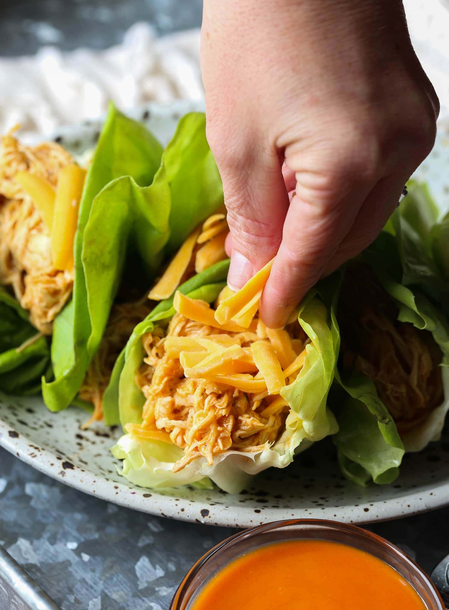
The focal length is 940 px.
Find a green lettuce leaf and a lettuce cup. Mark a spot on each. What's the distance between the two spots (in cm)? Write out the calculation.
Green lettuce leaf: at (78, 315), depth: about 36.7 cm
Lettuce cup: at (222, 387), depth: about 32.7 cm
Offset in the image plane: about 6.1 cm
Depth offset = 36.7 - 32.7 = 4.0 cm
Total distance = sqrt(offset in the image plane^2 + depth offset^2) = sqrt(6.1^2 + 4.0^2) = 7.3 cm
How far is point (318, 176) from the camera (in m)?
0.26
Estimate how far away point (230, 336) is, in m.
0.34
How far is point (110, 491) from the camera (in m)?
0.32
